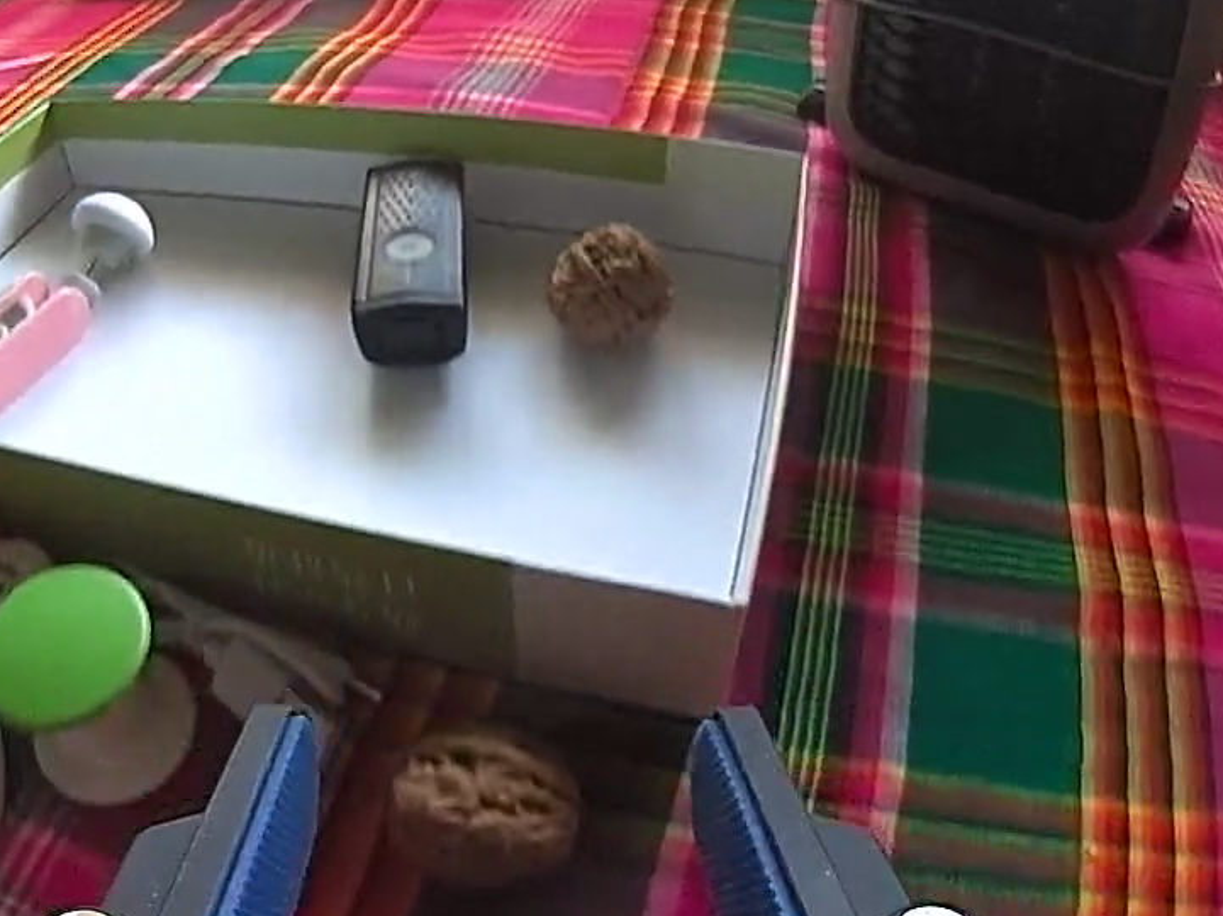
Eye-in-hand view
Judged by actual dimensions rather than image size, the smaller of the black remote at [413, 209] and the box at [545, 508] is the black remote.
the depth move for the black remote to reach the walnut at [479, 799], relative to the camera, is closer
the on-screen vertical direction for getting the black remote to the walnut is down
